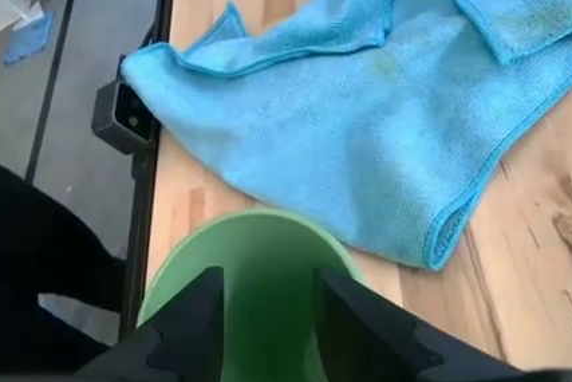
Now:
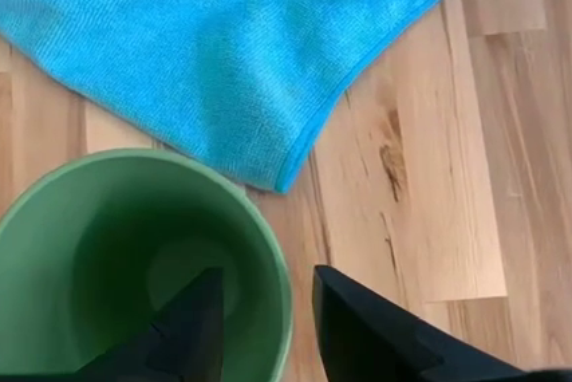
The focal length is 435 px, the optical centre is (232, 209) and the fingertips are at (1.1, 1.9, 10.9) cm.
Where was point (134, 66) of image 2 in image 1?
[293, 168]
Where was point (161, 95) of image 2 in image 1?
[315, 190]
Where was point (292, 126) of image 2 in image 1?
[435, 201]
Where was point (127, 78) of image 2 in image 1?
[287, 179]
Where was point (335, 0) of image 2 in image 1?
[476, 82]
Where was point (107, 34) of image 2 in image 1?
[271, 146]
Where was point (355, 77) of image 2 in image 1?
[507, 147]
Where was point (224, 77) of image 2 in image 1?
[369, 166]
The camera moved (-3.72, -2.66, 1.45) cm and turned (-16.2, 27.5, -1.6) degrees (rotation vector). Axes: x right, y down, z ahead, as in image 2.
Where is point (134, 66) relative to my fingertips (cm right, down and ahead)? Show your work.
Same point in image 1: (293, 168)
Lens distortion: small
Without the rotation = (293, 168) rotated by (16.2, -27.5, 1.6) degrees = (76, 27)
Shift in x = 76 - 134 = -58 px
Pixels from centre = 76 - 232 = -156 px
Depth = (focal length · move right - pixels from centre · move ahead) / shift = (435 · (-3.72) - (-156) · 1.45) / (-58) = (-1618.2 - (-226.2)) / (-58) = -1392 / (-58) = 24.0 cm
Right of the camera = (x - centre x) · depth / focal length = (134 - 232) · 24.0 / 435 = -5.4 cm
Down from the camera = (y - centre y) · depth / focal length = (66 - 209) · 24.0 / 435 = -7.9 cm
From the fingertips = (right, down, depth) - fingertips = (-5.4, -7.9, 24.0) - (1.1, 1.9, 10.9) = (-6.5, -9.8, 13.1) cm
Is that point where the fingertips would close? no
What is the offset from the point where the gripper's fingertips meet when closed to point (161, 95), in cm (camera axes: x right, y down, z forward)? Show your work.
Same point in image 1: (315, 190)
Lens distortion: small
Without the rotation = (315, 190) rotated by (16.2, -27.5, 1.6) degrees = (101, 56)
Shift in x = 101 - 161 = -60 px
Pixels from centre = 101 - 232 = -131 px
Depth = (focal length · move right - pixels from centre · move ahead) / shift = (435 · (-3.72) - (-131) · 1.45) / (-60) = (-1618.2 - (-189.95)) / (-60) = -1428.25 / (-60) = 23.8 cm
Right of the camera = (x - centre x) · depth / focal length = (161 - 232) · 23.8 / 435 = -3.9 cm
Down from the camera = (y - centre y) · depth / focal length = (95 - 209) · 23.8 / 435 = -6.2 cm
From the fingertips = (right, down, depth) - fingertips = (-3.9, -6.2, 23.8) - (1.1, 1.9, 10.9) = (-5.0, -8.1, 12.9) cm
Is that point where the fingertips would close? no
